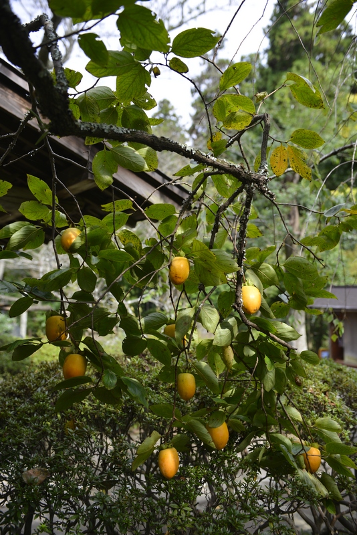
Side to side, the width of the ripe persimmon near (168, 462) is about 4.3 centimetres.
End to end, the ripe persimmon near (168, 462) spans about 6.6 centimetres.
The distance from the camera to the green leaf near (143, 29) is 78.9 centimetres.
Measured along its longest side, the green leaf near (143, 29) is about 11.0 centimetres.
